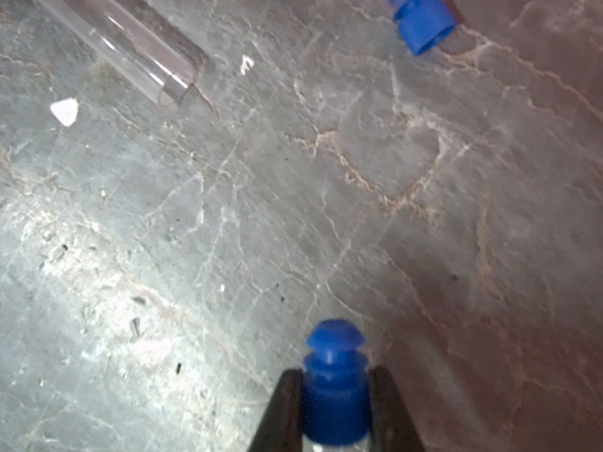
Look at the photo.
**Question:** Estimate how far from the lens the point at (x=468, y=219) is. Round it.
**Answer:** 13 cm

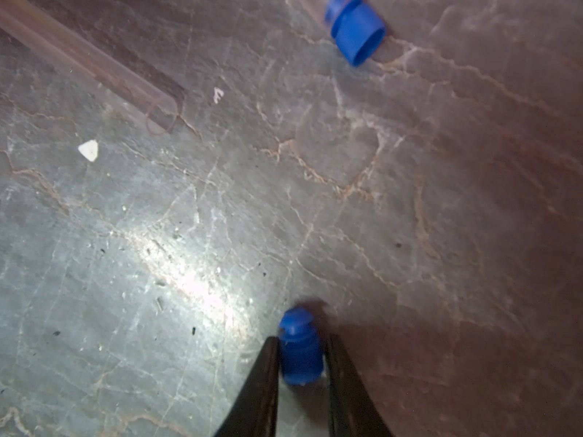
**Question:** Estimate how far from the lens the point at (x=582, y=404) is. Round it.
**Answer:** 9 cm

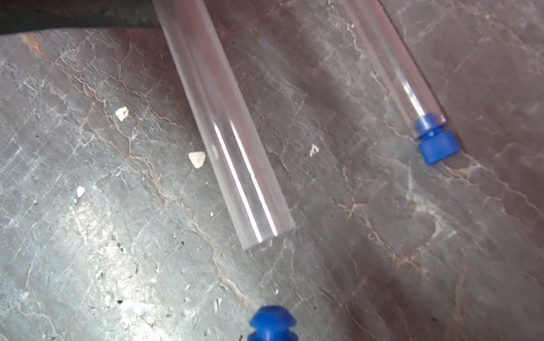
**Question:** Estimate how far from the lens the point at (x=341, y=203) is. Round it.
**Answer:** 16 cm

